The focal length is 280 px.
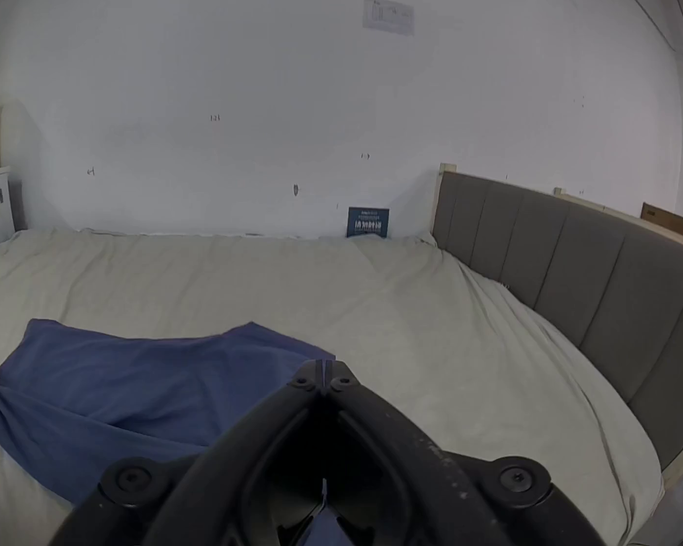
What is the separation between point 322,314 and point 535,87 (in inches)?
60.51

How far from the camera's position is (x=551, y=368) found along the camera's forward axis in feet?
1.347

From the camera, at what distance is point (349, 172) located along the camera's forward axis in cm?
107.0

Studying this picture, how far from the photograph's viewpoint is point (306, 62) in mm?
852

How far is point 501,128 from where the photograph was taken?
1.072m

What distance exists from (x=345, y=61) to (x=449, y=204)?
70.0 cm

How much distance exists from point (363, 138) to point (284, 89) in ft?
1.215

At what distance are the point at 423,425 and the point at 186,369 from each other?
1.164 ft

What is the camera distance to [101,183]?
89.0cm

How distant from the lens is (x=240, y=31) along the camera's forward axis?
748 millimetres

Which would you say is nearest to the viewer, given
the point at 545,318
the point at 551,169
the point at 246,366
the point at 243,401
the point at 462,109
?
the point at 243,401

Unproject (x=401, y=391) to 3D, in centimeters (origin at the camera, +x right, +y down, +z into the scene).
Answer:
(9.3, 18.4, 40.0)

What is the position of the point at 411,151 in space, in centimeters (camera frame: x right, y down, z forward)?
(29.8, -50.6, 106.8)

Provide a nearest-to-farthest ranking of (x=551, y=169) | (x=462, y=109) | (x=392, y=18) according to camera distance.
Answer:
(x=392, y=18), (x=462, y=109), (x=551, y=169)

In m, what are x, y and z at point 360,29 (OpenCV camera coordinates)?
(0.088, -0.964, 0.817)

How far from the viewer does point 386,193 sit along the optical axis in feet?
3.705

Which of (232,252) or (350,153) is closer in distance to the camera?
(232,252)

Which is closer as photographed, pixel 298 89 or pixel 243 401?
pixel 243 401

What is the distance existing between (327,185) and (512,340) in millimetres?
869

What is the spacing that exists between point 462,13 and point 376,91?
2.097 feet

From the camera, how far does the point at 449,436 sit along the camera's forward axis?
0.327m

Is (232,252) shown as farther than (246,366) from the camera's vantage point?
Yes

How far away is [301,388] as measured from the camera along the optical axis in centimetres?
9.0
